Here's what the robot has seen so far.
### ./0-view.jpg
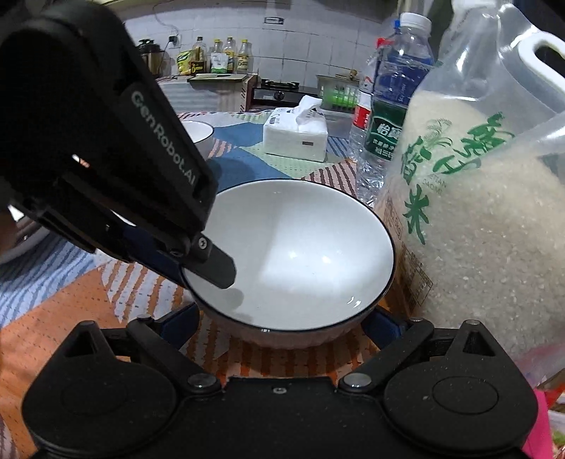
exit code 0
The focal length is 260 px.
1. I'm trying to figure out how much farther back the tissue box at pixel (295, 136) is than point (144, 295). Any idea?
192 mm
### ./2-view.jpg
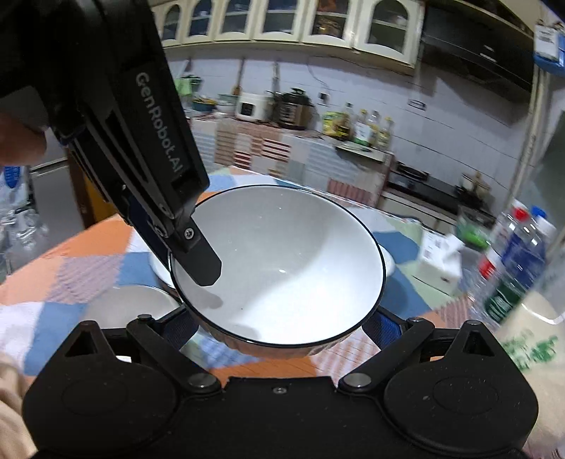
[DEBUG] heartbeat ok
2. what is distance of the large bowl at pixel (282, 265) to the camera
179 mm
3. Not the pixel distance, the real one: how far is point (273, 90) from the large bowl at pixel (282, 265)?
1987 mm
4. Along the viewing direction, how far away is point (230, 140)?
1616 mm
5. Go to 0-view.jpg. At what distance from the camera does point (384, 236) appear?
146 mm
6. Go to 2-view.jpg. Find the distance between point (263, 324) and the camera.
143 mm
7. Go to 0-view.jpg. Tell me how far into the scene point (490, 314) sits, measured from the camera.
96 mm
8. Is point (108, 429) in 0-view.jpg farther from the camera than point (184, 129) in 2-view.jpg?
no
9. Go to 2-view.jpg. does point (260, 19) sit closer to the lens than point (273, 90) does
yes
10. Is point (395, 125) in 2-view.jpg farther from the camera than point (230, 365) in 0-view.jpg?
yes
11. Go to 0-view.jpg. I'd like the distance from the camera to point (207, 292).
143 mm
